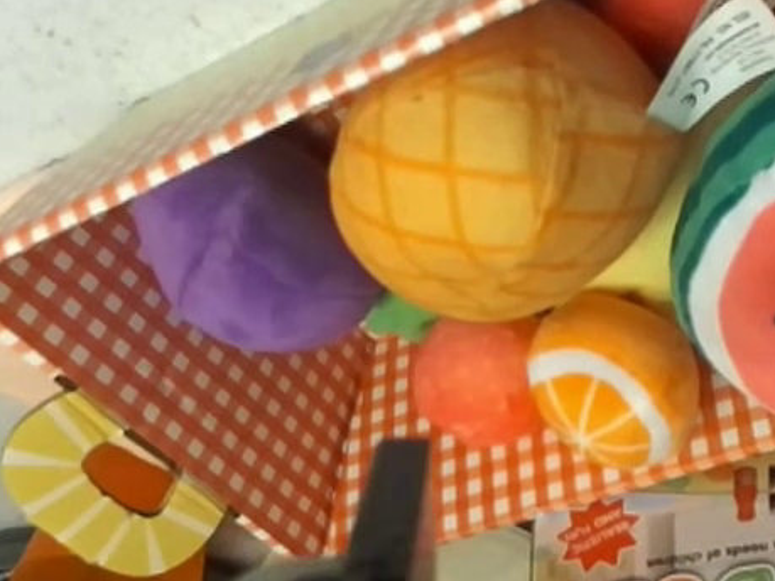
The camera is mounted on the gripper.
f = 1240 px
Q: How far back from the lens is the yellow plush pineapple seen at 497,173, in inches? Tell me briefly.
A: The yellow plush pineapple seen at 497,173 sits about 11.3 inches away.
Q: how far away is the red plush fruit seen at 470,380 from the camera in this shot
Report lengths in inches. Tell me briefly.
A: 15.9 inches, roughly.
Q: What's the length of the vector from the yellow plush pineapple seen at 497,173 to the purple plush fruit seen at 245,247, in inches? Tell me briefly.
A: It comes to 4.4 inches.
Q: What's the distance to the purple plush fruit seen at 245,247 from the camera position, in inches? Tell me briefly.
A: I'd estimate 14.5 inches.
